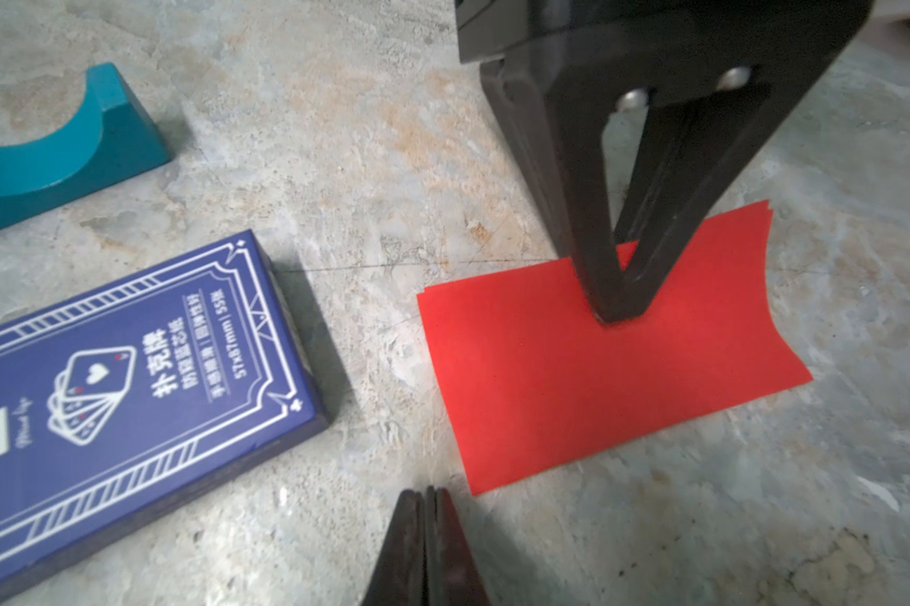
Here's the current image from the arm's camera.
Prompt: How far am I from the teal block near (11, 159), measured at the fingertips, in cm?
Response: About 18 cm

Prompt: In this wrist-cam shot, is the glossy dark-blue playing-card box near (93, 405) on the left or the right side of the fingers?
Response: Left

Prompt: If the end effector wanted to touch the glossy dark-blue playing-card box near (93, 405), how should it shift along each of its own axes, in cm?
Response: 8 cm to the left, 3 cm up and 1 cm forward

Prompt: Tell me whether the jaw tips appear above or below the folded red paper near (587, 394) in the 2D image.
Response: Below

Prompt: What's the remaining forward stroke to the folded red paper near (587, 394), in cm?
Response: About 3 cm

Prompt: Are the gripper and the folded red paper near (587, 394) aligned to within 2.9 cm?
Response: Nope

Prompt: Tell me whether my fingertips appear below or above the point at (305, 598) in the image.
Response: Above

